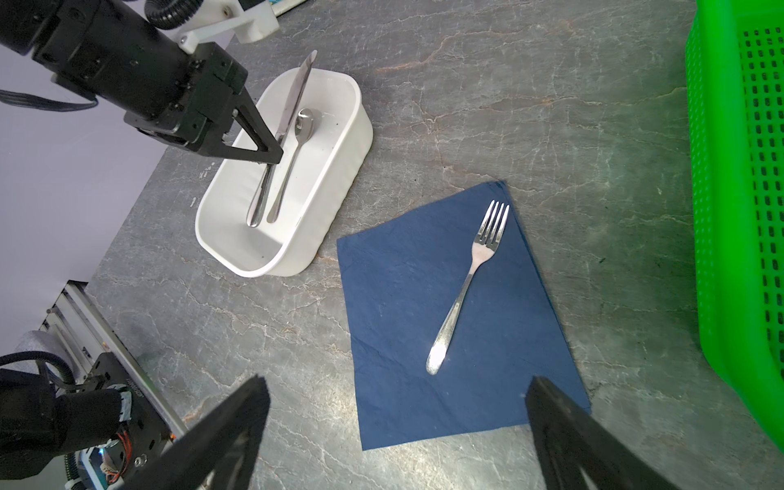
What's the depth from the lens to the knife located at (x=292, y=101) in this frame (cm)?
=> 31.8 cm.
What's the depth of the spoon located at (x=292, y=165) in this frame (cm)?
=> 40.3 cm.
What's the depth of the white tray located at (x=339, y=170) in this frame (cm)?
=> 31.4 cm.
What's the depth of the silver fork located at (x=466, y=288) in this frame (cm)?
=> 26.8 cm.
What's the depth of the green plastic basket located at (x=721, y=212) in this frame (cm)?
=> 14.4 cm.
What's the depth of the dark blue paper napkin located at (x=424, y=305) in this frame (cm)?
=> 27.8 cm.
